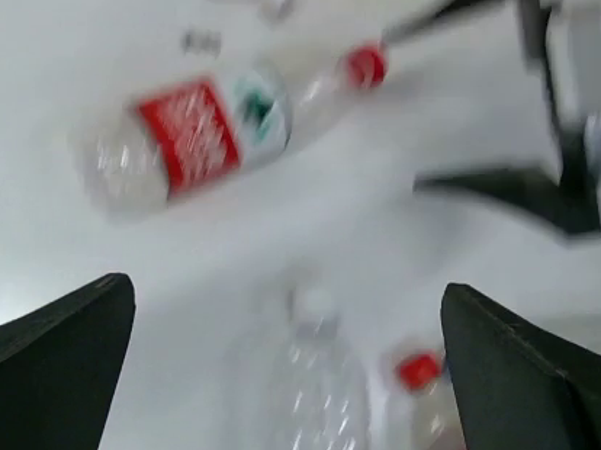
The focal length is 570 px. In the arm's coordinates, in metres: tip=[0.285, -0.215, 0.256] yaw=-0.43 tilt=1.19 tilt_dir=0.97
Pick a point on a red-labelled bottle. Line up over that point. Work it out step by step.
Red-labelled bottle: pixel (205, 131)
Going straight down, the gripper lands at: (151, 343)
Gap right in the picture: about 0.012 m
Gap up in the picture: about 0.122 m
Picture right, in the arm's axes = (cos(yaw), sin(yaw)) = (cos(-0.43), sin(-0.43)) = (0.909, -0.417)
Picture up, in the arm's axes = (-sin(yaw), cos(yaw)) = (0.417, 0.909)
Move = gap right * picture right + gap up * picture up = 0.012 * (0.909, -0.417) + 0.122 * (0.417, 0.909) = (0.062, 0.106) m
New position = tip + move = (0.285, -0.215) + (0.062, 0.106) = (0.347, -0.109) m
Distance to move = sqrt(0.062^2 + 0.106^2) = 0.123 m
Lined up before the move (within 0.02 m)? 0.123 >= 0.02, so no
